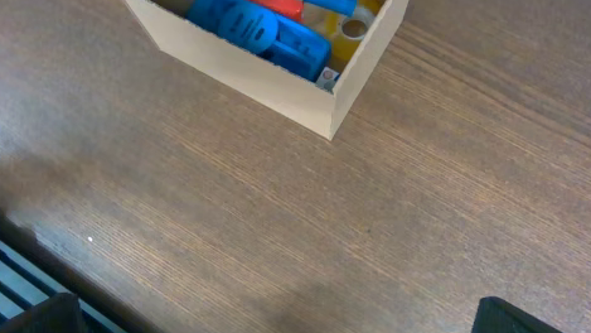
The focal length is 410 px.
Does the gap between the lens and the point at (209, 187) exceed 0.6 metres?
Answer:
no
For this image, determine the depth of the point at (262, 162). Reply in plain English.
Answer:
Somewhere near 0.364 metres.
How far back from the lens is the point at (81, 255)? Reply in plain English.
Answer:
I'd estimate 0.354 metres.
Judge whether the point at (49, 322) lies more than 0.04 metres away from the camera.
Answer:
yes
